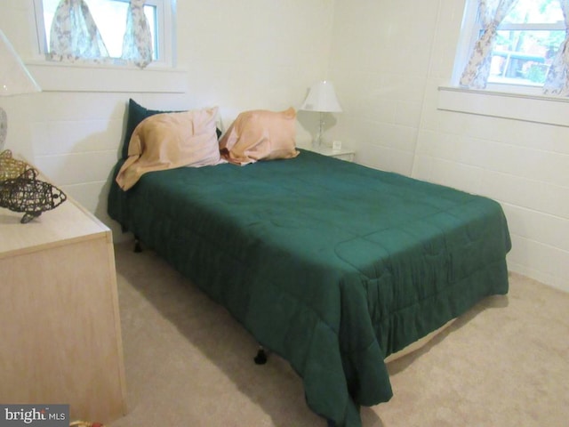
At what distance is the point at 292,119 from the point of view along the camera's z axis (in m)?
3.09

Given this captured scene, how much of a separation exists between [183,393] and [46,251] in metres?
0.80

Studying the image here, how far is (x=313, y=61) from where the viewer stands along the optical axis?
11.8 ft

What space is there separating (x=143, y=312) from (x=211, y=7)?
204 centimetres

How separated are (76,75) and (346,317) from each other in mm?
2062

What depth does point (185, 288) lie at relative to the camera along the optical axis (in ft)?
7.83

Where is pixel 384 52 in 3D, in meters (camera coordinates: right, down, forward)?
(0.78, -1.25, 3.27)

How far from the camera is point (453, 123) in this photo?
2.93 metres

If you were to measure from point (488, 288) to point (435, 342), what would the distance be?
1.43 ft

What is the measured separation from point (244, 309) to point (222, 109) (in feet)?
6.05

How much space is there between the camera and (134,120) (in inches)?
103

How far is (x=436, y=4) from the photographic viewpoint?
289 cm

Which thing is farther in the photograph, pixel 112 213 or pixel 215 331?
pixel 112 213

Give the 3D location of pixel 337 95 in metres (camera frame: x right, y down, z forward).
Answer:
(0.46, -1.03, 3.67)

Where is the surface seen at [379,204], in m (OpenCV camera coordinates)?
(0.48, -0.05, 2.12)

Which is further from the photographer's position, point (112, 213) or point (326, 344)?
point (112, 213)

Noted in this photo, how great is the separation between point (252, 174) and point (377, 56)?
1572 mm

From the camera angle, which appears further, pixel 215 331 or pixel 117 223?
pixel 117 223

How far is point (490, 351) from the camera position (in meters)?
2.00

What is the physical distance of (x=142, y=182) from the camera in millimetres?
2416

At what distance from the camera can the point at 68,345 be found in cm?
132

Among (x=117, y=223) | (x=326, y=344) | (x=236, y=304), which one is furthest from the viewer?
(x=117, y=223)

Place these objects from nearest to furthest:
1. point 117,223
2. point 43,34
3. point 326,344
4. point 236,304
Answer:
1. point 326,344
2. point 236,304
3. point 43,34
4. point 117,223
